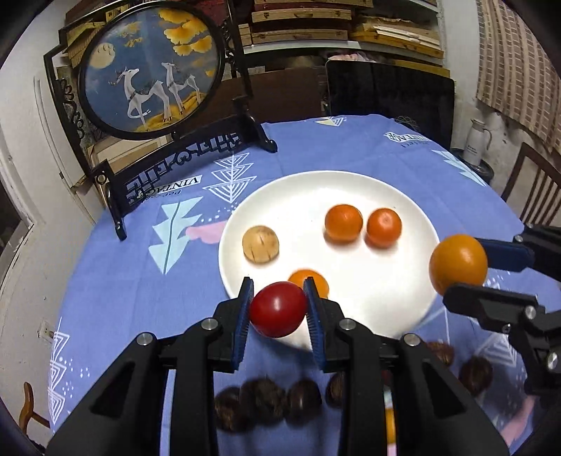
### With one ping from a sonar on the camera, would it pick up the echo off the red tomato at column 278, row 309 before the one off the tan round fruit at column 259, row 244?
yes

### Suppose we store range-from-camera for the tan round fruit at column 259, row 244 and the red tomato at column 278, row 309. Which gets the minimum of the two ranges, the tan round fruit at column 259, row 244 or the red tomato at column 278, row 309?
the red tomato

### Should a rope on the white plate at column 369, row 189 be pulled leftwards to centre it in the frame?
yes

